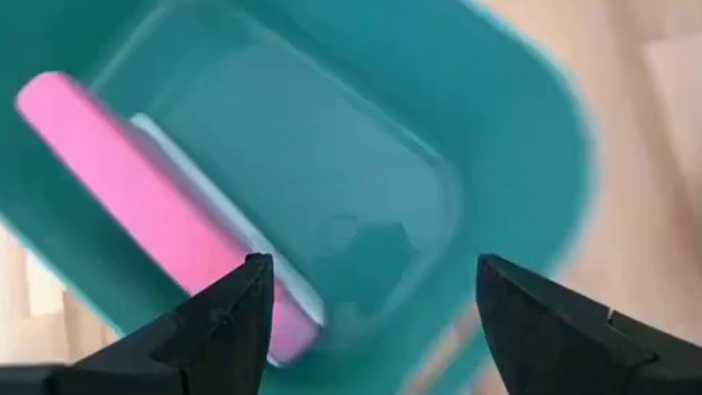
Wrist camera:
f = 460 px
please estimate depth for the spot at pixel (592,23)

I'd say 26.9 centimetres.

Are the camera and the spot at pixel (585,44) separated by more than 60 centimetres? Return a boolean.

false

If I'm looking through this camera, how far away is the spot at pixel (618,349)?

About 6.4 centimetres from the camera.

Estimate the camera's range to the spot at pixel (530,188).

That's 18.3 centimetres.

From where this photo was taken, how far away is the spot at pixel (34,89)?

About 20.2 centimetres.

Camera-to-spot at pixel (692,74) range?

26.1 centimetres.

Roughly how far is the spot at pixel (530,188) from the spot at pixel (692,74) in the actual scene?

Estimated: 16.0 centimetres.

